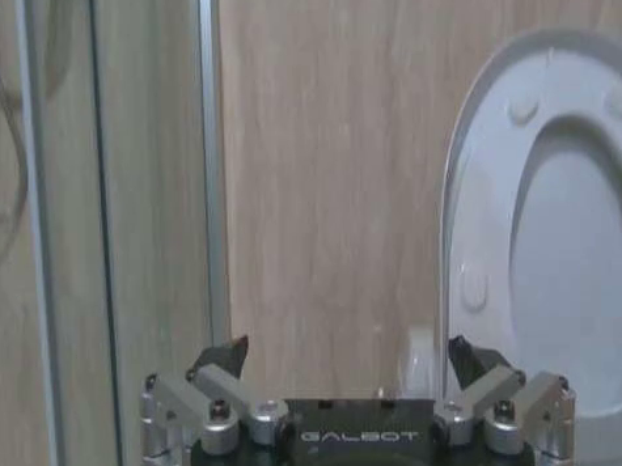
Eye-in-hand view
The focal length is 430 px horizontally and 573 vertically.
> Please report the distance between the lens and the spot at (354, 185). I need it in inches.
Somewhere near 34.0 in.
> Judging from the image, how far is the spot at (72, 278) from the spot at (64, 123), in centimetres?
12.4 cm
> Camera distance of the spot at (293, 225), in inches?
About 34.6 in.
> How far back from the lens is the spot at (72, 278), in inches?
I'd say 17.9 in.
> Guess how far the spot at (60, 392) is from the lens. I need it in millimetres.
448 mm or so.
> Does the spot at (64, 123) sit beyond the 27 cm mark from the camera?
Yep.
